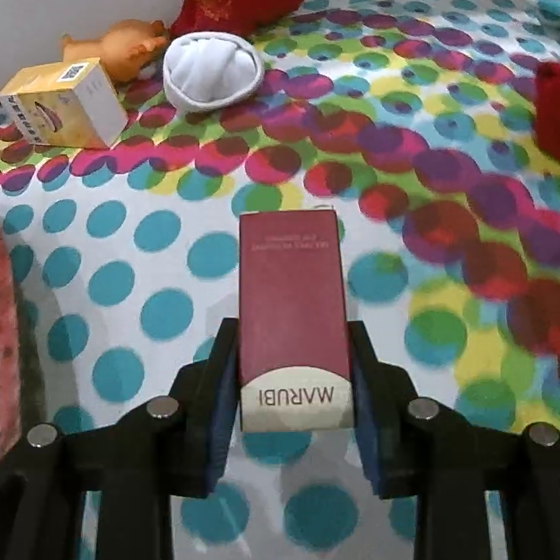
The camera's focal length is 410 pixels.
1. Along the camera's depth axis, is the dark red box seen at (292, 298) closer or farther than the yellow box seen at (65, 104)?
Closer
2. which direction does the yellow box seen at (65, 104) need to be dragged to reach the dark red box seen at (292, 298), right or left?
Right
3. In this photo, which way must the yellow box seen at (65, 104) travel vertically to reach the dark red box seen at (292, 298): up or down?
Down
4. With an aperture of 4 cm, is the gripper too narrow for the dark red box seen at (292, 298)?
No
